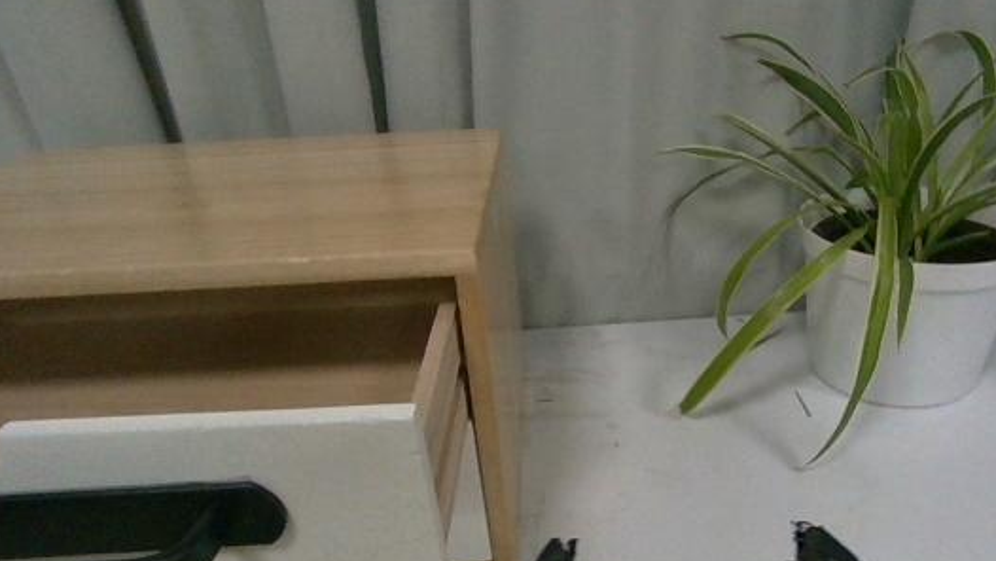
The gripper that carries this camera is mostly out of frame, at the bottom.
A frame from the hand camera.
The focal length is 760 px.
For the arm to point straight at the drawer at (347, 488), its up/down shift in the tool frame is 92 mm down.
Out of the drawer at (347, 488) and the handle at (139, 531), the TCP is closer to the drawer.
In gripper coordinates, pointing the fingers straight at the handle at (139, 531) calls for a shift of 166 mm left and 106 mm down.
